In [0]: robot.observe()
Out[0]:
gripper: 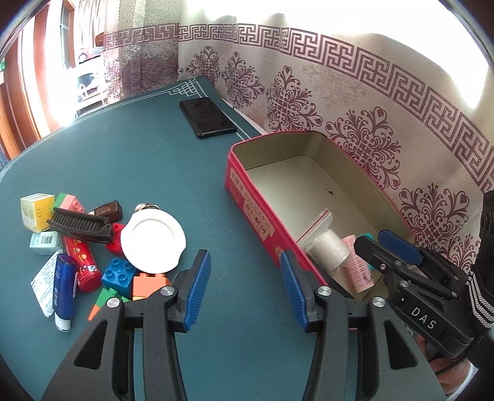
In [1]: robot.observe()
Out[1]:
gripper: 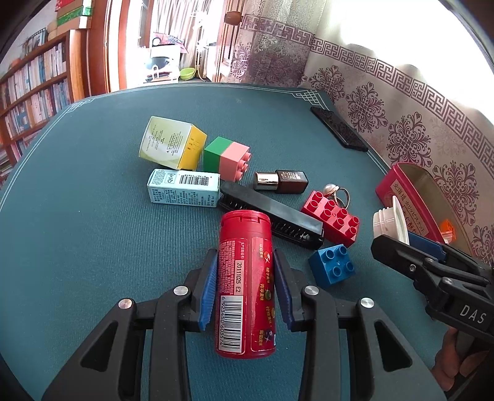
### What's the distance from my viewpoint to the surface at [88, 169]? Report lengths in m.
0.180

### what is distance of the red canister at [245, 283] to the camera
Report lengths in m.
0.097

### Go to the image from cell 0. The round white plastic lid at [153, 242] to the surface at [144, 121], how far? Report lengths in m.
0.299

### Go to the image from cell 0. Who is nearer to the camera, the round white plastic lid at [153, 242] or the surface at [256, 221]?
round white plastic lid at [153, 242]

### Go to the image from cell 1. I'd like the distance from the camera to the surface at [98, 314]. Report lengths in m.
0.095

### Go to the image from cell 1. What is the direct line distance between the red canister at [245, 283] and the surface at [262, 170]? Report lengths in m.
0.156

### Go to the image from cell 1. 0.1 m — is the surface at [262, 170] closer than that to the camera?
no

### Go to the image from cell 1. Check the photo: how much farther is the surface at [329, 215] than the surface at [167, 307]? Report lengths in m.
0.102

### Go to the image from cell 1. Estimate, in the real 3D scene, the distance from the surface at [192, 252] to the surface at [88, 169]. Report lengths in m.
0.182

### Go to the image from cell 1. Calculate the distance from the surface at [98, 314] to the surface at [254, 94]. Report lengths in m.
0.491

